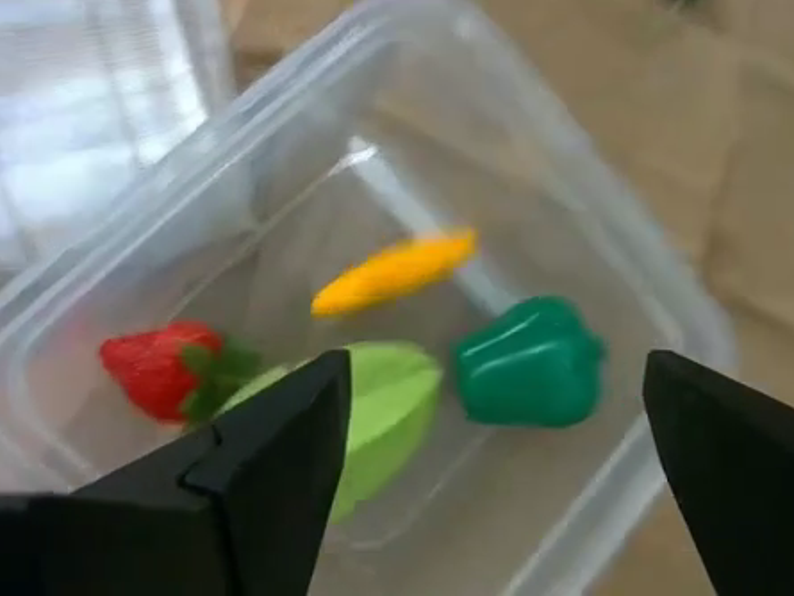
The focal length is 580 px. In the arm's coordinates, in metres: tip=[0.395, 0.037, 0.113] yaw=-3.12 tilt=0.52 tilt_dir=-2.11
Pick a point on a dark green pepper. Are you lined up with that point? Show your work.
Dark green pepper: pixel (529, 364)
Going straight down, the gripper lands at: (407, 358)
Error right in the picture ≈ 0.042 m
Error up in the picture ≈ -0.003 m
Picture right, in the arm's axes = (cos(yaw), sin(yaw)) = (cos(-3.12), sin(-3.12)) = (-1.000, -0.022)
Picture up, in the arm's axes = (-sin(yaw), cos(yaw)) = (0.022, -1.000)
Move = error right * picture right + error up * picture up = 0.042 * (-1.000, -0.022) + (-0.003) * (0.022, -1.000) = (-0.042, 0.002) m
Target = tip + move = (0.395, 0.037) + (-0.042, 0.002) = (0.353, 0.039) m
Length of the move = sqrt((-0.042)^2 + 0.002^2) = 0.042 m
Lined up (within 0.02 m)? 0.042 >= 0.02, so no
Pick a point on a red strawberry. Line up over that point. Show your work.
Red strawberry: pixel (159, 363)
Going straight down, the gripper lands at: (407, 358)
Error right in the picture ≈ -0.078 m
Error up in the picture ≈ 0.000 m
Picture right, in the arm's axes = (cos(yaw), sin(yaw)) = (cos(-3.12), sin(-3.12)) = (-1.000, -0.022)
Picture up, in the arm's axes = (-sin(yaw), cos(yaw)) = (0.022, -1.000)
Move = error right * picture right + error up * picture up = -0.078 * (-1.000, -0.022) + 0.000 * (0.022, -1.000) = (0.078, 0.002) m
Target = tip + move = (0.395, 0.037) + (0.078, 0.002) = (0.473, 0.039) m
Length of the move = sqrt(0.078^2 + 0.002^2) = 0.078 m
Lined up to begin with (within 0.02 m)? 0.078 >= 0.02, so no
